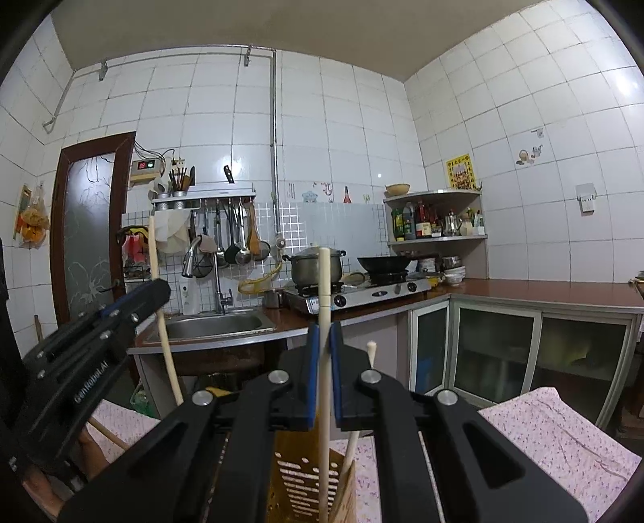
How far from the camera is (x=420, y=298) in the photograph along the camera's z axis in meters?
1.189

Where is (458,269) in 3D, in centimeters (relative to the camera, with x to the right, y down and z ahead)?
(97.1, 3.7, 159.4)

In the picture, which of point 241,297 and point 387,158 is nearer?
point 241,297

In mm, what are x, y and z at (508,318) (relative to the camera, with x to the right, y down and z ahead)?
(872, 257, 904)

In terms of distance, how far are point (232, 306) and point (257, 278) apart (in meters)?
0.218

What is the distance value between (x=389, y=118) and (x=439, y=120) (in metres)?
0.450

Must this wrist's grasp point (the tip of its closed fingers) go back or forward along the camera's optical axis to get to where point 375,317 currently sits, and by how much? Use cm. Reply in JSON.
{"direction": "forward", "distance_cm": 87.8}

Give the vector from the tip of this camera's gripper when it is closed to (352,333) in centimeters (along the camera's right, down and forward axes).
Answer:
(12.9, 26.3, 91.4)

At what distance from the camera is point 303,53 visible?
150.7 cm

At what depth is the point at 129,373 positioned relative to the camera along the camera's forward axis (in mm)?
1032

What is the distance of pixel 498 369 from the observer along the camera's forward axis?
0.951 meters

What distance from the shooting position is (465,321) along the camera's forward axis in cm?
114.5

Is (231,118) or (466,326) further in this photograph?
(231,118)

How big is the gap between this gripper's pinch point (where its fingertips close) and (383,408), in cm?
6.8

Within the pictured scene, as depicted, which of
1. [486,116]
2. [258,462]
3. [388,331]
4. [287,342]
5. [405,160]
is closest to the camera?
[258,462]

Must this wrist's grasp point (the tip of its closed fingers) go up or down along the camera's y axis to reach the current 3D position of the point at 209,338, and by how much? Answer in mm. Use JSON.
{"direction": "down", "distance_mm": 222}

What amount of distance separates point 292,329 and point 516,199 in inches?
62.12

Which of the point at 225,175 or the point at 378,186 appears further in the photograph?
the point at 378,186

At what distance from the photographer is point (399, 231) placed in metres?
1.745

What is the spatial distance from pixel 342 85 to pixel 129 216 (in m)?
1.842

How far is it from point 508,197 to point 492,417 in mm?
1584

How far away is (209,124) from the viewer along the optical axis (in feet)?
4.119

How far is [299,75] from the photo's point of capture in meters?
1.500

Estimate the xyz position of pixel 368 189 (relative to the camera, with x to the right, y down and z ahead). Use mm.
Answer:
(332, -541, 1716)

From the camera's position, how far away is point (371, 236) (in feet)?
5.641

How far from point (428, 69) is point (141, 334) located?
284.4cm

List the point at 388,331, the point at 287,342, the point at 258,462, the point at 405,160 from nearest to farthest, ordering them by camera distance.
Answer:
1. the point at 258,462
2. the point at 287,342
3. the point at 388,331
4. the point at 405,160
